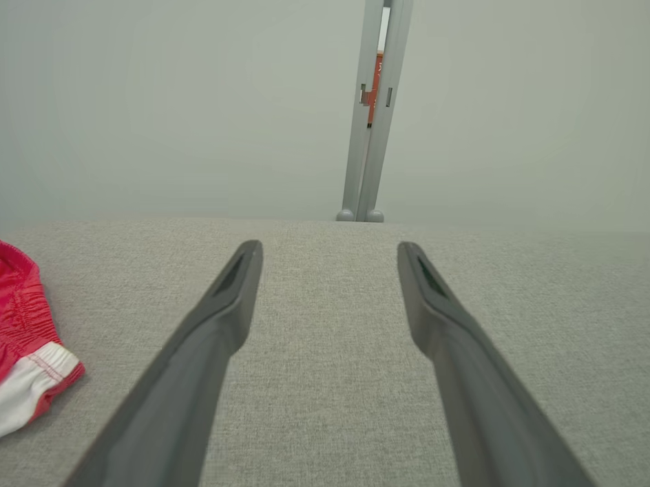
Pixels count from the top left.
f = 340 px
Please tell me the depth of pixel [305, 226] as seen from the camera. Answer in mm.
Approximately 413 mm
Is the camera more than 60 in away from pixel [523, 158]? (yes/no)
No
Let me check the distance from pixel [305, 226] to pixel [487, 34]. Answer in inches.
Approximately 20.6 in
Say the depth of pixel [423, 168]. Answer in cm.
Approximately 73.1 cm
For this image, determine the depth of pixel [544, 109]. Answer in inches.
Approximately 27.2 in
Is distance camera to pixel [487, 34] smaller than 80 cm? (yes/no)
Yes
